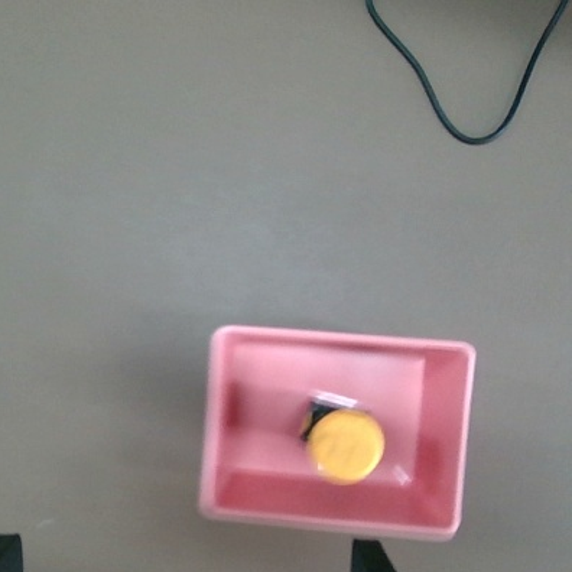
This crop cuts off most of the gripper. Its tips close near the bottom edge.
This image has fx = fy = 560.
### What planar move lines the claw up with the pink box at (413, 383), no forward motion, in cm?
In its own frame, the gripper should go toward the pink box by 13.5 cm right and 1.3 cm up.

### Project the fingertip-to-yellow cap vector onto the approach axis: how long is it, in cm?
The forward offset of the yellow cap from the gripper's fingertips along the gripper's pointing direction is 13.3 cm.

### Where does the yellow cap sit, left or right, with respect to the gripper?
Relative to the end effector, the yellow cap falls on the right.

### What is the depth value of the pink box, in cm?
The pink box sits 37.0 cm from the camera.

